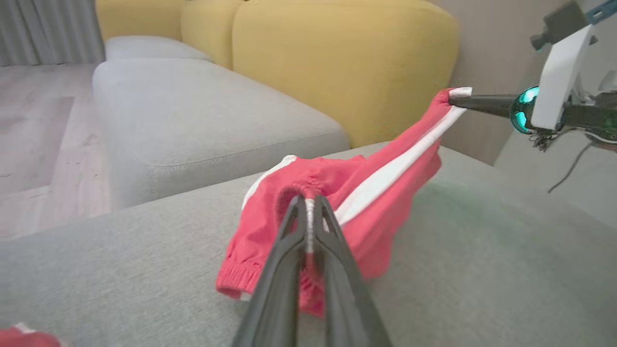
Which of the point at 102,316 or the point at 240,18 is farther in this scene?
the point at 240,18

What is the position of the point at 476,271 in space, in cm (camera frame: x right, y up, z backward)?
(16.7, -8.7, -23.2)

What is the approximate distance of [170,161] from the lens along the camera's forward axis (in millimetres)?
421

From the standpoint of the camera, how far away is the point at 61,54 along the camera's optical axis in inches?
88.75

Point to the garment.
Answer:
(371,192)

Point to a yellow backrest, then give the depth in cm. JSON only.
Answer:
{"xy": [337, 62], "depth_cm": 72.6}

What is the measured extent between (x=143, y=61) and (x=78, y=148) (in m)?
0.490

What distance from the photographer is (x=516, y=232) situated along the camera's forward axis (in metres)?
0.300

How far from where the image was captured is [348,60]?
69.2 centimetres

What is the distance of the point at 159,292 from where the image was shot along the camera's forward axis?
17.6 centimetres

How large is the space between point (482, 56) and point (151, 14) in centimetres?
249.5

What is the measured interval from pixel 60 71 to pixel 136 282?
119.17 inches

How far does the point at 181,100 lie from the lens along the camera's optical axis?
0.599 metres

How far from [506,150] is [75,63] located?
364.4 cm

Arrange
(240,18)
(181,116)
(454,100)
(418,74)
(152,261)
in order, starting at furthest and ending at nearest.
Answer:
(240,18), (418,74), (181,116), (454,100), (152,261)

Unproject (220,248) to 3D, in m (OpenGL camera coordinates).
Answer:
(-0.083, -0.059, -0.218)

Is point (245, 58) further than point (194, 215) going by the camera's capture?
Yes

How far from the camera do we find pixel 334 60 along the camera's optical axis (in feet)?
2.417

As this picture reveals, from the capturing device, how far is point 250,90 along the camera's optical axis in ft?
2.509
